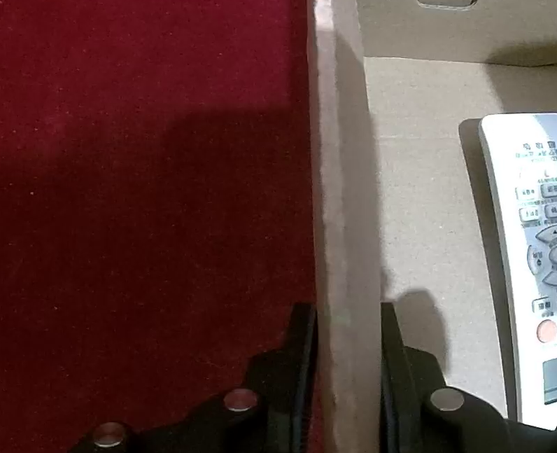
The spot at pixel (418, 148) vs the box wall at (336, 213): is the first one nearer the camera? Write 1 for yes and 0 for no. 0
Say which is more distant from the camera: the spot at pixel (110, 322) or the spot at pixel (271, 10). spot at pixel (271, 10)
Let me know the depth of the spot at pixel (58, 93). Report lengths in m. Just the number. 0.213
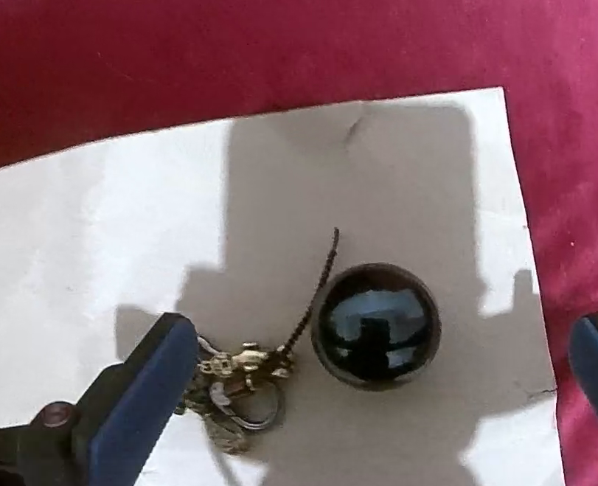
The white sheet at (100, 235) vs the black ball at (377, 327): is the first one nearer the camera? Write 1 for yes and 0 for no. 0
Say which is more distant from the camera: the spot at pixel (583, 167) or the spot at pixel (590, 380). spot at pixel (583, 167)
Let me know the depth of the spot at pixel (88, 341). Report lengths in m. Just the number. 0.171
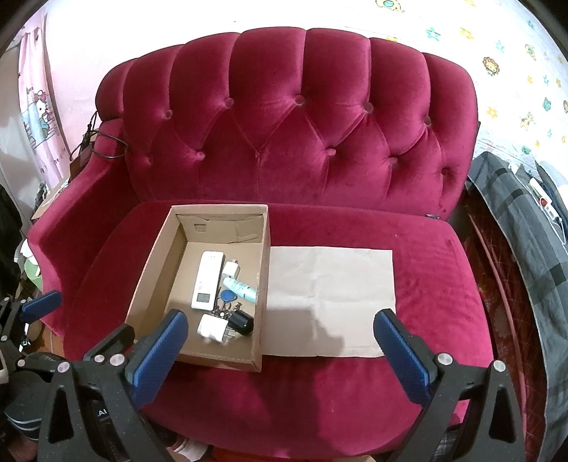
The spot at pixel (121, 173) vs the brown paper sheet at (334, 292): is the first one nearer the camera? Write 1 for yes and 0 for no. 0
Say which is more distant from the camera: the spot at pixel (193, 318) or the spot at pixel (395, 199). spot at pixel (395, 199)
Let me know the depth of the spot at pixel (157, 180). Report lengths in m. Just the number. 0.645
